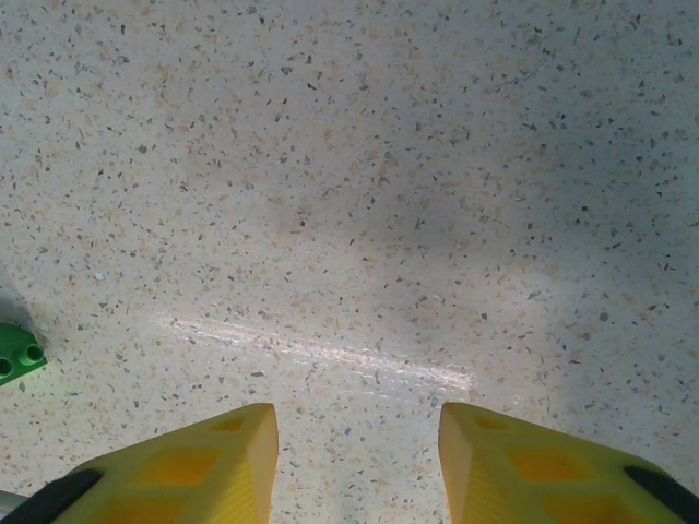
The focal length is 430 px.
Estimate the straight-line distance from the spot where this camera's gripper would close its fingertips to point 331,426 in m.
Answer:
0.108

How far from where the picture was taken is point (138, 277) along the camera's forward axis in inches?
7.63

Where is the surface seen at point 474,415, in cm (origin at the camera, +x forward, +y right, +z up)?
(8.1, 2.4, -2.9)

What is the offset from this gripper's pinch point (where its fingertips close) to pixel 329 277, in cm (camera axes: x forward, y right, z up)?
(8.9, -1.1, 3.0)

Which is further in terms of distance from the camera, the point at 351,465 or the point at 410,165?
the point at 351,465

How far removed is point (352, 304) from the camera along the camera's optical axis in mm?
182

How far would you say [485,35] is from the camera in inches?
6.20

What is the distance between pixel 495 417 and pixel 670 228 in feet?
0.428

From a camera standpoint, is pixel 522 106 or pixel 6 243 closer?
pixel 522 106

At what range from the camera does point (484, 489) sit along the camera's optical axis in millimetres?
64

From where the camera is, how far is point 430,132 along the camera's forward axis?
16.6 cm

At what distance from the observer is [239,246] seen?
185mm

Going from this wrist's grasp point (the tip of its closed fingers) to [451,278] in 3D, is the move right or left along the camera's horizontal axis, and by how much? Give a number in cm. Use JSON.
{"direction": "right", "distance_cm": 4.0}

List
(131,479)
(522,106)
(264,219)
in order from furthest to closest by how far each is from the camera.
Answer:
(264,219), (522,106), (131,479)

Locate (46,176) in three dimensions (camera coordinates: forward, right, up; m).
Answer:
(0.191, -0.138, 0.041)

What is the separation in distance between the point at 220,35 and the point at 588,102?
5.69 inches

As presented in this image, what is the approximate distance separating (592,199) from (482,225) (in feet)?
0.138

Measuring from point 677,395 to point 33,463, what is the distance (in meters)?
0.305

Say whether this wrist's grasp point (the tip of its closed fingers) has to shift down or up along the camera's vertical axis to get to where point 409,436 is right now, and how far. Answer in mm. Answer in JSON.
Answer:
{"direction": "down", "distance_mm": 41}

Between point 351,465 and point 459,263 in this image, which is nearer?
point 459,263

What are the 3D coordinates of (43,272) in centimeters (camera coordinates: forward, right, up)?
(20.0, -14.5, -0.3)

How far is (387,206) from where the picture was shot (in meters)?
0.173

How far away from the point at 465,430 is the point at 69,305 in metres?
0.199

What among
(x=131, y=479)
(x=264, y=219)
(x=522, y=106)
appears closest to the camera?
(x=131, y=479)

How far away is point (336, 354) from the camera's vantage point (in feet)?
0.615

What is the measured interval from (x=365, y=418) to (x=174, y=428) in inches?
3.67

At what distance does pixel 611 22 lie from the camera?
15.2cm
